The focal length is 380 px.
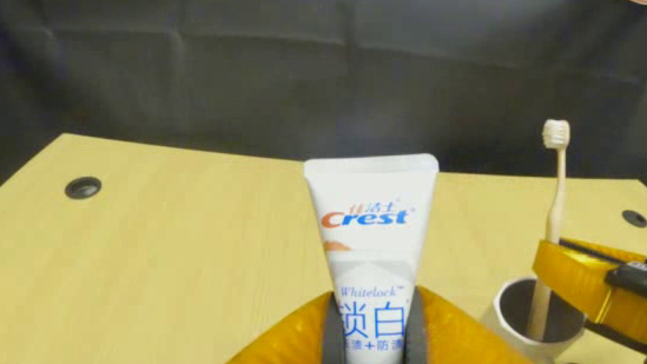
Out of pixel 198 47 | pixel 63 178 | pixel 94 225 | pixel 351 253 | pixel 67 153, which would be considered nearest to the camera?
pixel 351 253

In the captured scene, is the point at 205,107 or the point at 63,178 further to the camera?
the point at 205,107

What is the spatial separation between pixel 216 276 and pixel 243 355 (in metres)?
0.289

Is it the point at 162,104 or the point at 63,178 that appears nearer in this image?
the point at 63,178

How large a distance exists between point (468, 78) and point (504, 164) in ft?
0.838

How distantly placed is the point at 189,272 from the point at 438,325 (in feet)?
1.042

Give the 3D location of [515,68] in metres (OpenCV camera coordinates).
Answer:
(0.397, -0.260, 0.667)

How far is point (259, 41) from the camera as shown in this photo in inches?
26.69

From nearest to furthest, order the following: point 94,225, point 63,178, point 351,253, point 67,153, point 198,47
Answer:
1. point 351,253
2. point 94,225
3. point 63,178
4. point 67,153
5. point 198,47

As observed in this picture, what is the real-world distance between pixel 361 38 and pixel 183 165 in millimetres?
424

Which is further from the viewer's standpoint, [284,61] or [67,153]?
[284,61]

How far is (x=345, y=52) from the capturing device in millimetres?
684

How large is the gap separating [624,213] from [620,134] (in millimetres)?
365

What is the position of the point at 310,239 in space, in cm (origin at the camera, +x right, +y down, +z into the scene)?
(-1.7, 8.1, 45.4)

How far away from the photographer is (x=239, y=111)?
0.751 meters

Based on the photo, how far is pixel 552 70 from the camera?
0.657m

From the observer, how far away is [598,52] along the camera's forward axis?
61.5cm

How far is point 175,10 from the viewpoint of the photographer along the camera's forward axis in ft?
2.096

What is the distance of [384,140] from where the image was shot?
0.778m

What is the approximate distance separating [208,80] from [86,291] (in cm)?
54.5

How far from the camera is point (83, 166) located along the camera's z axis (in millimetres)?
531

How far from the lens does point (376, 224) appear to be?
0.112 m

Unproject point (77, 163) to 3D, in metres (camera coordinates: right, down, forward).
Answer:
(-0.423, -0.018, 0.538)
